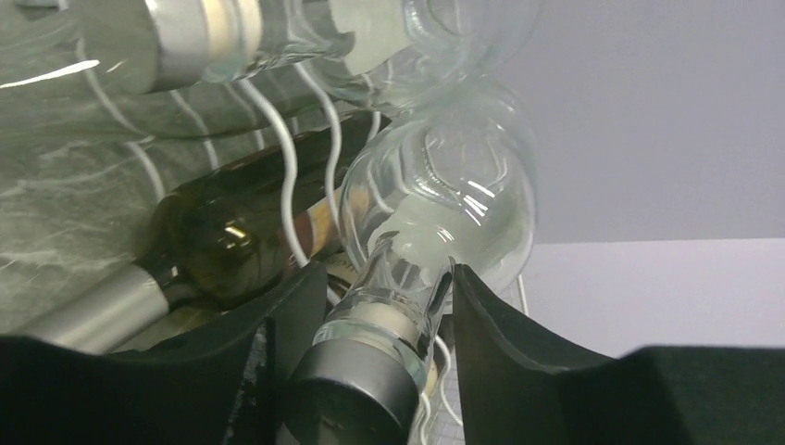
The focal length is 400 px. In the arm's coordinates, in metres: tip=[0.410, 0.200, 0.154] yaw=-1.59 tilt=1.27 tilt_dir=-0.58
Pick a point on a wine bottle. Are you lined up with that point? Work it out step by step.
Wine bottle: pixel (214, 260)
Where the gripper would land if it went straight down: (224, 265)
Error right in the picture ≈ -0.005 m
Error up in the picture ≈ 0.003 m
Picture right, in the arm's axes = (cos(yaw), sin(yaw)) = (cos(-1.59), sin(-1.59)) = (-0.019, -1.000)
Picture up, in the arm's axes = (-sin(yaw), cos(yaw)) = (1.000, -0.019)
Move = error right × picture right + error up × picture up = -0.005 × (-0.019, -1.000) + 0.003 × (1.000, -0.019) = (0.003, 0.005) m
Goal = tip + move = (0.410, 0.200) + (0.003, 0.005) = (0.413, 0.205) m
Distance to move = √(0.003² + 0.005²) = 0.006 m
Lined up (within 0.02 m)? 0.006 < 0.02, so yes
